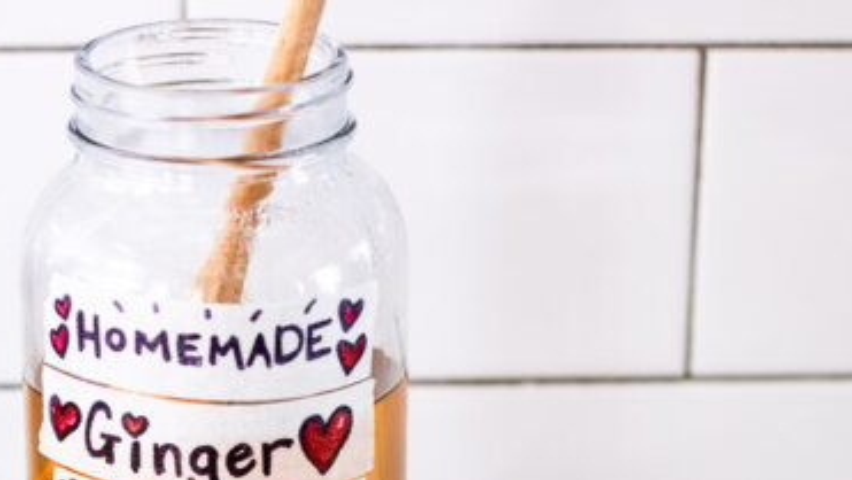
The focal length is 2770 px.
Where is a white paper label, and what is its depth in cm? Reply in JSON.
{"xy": [210, 437], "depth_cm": 65.2}
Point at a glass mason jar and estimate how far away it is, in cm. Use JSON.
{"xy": [217, 407], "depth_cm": 64.9}
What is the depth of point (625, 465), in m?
0.837
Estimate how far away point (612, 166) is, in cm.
80.3
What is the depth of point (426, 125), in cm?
79.7
